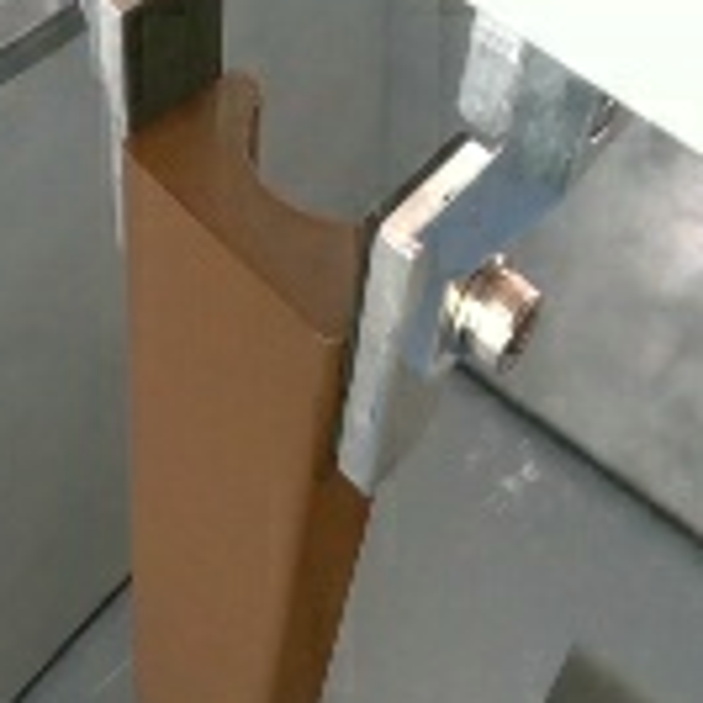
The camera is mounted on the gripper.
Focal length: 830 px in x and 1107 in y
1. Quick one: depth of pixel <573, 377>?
0.55 m
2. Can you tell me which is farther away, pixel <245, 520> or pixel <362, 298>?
Pixel <245, 520>
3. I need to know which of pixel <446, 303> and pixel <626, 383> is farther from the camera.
Pixel <626, 383>
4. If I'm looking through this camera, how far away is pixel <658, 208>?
0.54 m
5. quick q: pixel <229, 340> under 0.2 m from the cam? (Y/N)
Y
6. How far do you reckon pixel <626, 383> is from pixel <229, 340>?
0.44 m
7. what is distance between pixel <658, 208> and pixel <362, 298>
0.46 m
